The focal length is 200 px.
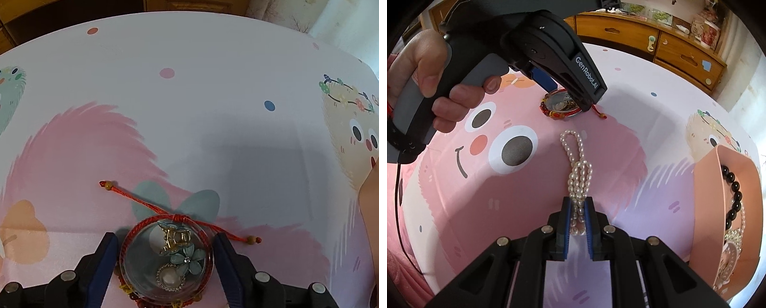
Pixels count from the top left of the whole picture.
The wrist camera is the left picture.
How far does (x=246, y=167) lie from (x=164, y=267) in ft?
0.289

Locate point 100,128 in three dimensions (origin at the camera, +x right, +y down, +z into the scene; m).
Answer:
(-0.065, -0.021, 0.139)

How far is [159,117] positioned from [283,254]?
13.6cm

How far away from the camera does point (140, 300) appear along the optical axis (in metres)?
0.100

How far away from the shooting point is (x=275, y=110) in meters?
0.164

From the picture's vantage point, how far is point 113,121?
142mm

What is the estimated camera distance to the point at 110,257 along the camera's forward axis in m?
0.089

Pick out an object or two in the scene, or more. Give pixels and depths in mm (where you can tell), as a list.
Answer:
- red cord bracelet [131, 198]
- cartoon-printed cloth [196, 111]: 152 mm
- small clear round case [167, 261]

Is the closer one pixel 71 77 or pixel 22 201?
pixel 22 201

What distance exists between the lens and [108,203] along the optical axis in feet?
0.400

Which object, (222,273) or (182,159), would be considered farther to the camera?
(182,159)

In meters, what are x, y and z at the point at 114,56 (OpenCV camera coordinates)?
(-0.066, -0.095, 0.166)

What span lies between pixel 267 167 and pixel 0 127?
0.242 meters

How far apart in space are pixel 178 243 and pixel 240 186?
5.7cm

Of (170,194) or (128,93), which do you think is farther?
(128,93)

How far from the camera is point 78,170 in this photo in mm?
127

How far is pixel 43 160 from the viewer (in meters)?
0.126

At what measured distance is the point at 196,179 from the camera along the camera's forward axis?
0.134 meters
